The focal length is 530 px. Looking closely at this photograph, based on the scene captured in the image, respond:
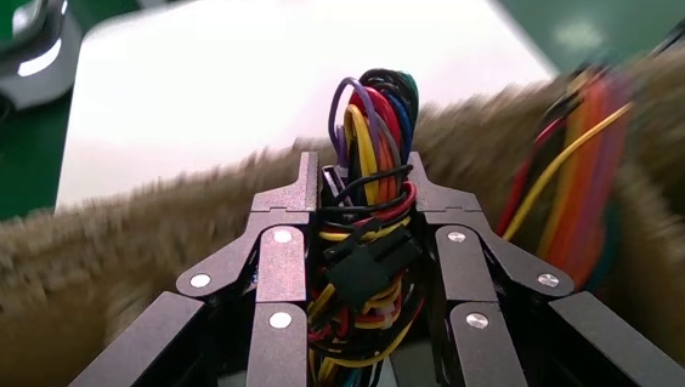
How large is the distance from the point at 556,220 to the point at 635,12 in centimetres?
188.6

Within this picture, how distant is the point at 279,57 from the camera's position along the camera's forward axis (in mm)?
710

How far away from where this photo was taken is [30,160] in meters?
1.627

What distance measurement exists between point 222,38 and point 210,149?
224mm

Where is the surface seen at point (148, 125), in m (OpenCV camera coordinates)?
(-0.244, -0.086, 0.654)

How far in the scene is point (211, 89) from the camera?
0.685 metres

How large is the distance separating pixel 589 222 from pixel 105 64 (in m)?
0.745

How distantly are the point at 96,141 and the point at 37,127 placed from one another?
1299 mm

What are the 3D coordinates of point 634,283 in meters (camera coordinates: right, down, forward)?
(0.102, 0.031, 0.190)

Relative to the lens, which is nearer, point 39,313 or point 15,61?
point 39,313

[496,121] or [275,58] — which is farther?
[275,58]

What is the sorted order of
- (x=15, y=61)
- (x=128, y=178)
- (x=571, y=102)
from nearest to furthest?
(x=571, y=102) < (x=128, y=178) < (x=15, y=61)

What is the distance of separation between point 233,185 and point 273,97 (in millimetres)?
480

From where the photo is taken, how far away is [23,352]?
22.2 centimetres

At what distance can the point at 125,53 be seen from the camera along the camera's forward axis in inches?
29.92

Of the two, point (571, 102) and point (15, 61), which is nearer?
point (571, 102)

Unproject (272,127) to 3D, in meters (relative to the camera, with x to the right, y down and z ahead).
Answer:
(-0.084, -0.078, 0.626)

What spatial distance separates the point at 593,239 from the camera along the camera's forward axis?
6.68 inches

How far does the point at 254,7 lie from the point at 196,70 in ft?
0.515

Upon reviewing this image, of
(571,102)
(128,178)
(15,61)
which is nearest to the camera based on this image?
(571,102)

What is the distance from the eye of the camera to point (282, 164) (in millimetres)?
198

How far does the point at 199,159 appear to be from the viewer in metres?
0.608

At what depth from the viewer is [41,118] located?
1749 millimetres
